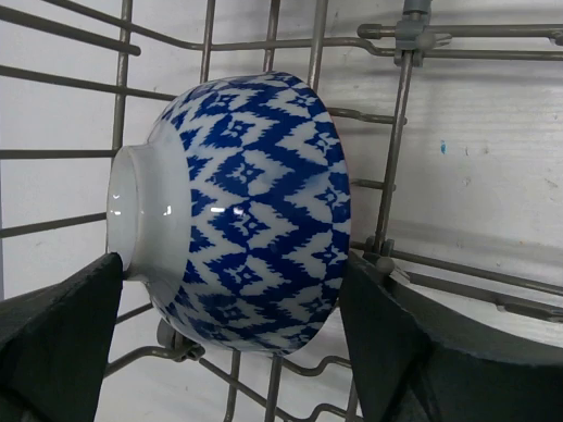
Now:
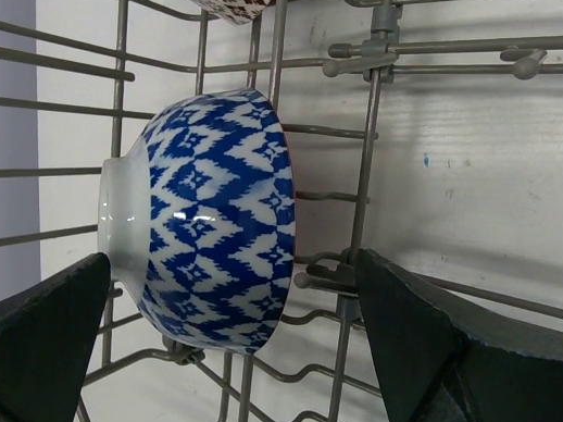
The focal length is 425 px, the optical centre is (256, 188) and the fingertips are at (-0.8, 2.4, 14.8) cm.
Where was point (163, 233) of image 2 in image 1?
[208, 231]
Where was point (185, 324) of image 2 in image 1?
[224, 329]
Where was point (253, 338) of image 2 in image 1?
[294, 341]
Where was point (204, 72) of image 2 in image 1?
[211, 49]
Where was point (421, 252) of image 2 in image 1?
[436, 240]
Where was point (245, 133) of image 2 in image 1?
[294, 122]
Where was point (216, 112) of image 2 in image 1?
[259, 98]
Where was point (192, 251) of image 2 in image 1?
[243, 252]
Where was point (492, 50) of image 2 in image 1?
[535, 36]
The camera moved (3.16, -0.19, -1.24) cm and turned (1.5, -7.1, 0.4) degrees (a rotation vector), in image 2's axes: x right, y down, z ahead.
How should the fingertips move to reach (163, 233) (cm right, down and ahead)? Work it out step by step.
Same point in image 1: (208, 231)
Lens distortion: small
With the camera's turn undone = (208, 231) rotated by (-1.5, 7.1, -0.4) degrees = (261, 242)
Disparity in x = 261 - 163 = 98 px
Pixels from centre = 261 - 256 = 5 px
Depth = (focal length · move right - pixels from centre · move ahead) / disparity = (425 · 3.16 - 5 · (-1.24)) / 98 = (1343 - (-6.2)) / 98 = 1349.2 / 98 = 13.8 cm
Right of the camera = (x - centre x) · depth / focal length = (163 - 256) · 13.8 / 425 = -3.0 cm
Down from the camera = (y - centre y) · depth / focal length = (233 - 188) · 13.8 / 425 = 1.5 cm
Offset = (right, down, depth) - fingertips = (-3.0, 1.5, 13.8) - (-0.8, 2.4, 14.8) = (-2.2, -0.9, -1.0) cm
Would the fingertips close on that exact spot? maybe
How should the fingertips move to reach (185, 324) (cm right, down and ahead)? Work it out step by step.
Same point in image 1: (224, 329)
Lens distortion: small
With the camera's turn undone = (224, 329) rotated by (-1.5, 7.1, -0.4) degrees = (278, 341)
Disparity in x = 278 - 185 = 93 px
Pixels from centre = 278 - 256 = 22 px
Depth = (focal length · move right - pixels from centre · move ahead) / disparity = (425 · 3.16 - 22 · (-1.24)) / 93 = (1343 - (-27.28)) / 93 = 1370.28 / 93 = 14.7 cm
Right of the camera = (x - centre x) · depth / focal length = (185 - 256) · 14.7 / 425 = -2.5 cm
Down from the camera = (y - centre y) · depth / focal length = (324 - 188) · 14.7 / 425 = 4.7 cm
Offset = (right, down, depth) - fingertips = (-2.5, 4.7, 14.7) - (-0.8, 2.4, 14.8) = (-1.7, 2.3, -0.1) cm
Would the fingertips close on that exact spot? maybe
